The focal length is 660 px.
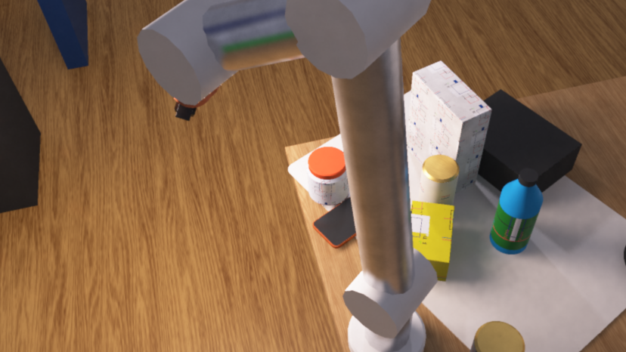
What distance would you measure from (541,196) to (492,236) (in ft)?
0.432

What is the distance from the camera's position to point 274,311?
71.76 inches

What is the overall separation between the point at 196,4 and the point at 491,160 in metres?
0.743

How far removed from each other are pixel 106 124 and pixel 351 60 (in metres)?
1.888

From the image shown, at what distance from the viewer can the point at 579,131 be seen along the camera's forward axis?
1.380 metres

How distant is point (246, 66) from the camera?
2.290 ft

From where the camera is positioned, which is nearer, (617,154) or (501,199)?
(501,199)

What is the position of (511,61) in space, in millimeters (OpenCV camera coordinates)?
(737, -425, 2432)

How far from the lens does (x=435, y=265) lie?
113.1 centimetres

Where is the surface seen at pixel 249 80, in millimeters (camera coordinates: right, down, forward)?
(-234, -355, 2437)

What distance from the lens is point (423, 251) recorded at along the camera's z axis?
1.133 metres

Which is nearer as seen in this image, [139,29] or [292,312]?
[292,312]

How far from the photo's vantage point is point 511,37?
2.520m

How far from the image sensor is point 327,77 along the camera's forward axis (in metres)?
2.426

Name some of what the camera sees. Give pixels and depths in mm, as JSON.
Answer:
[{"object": "jar", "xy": [327, 176], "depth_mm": 1215}, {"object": "box", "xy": [433, 233], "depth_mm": 1155}, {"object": "can", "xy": [438, 180], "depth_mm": 1159}]

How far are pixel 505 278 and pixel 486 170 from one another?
229mm

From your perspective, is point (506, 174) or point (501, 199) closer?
point (501, 199)

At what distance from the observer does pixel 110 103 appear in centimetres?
239.6
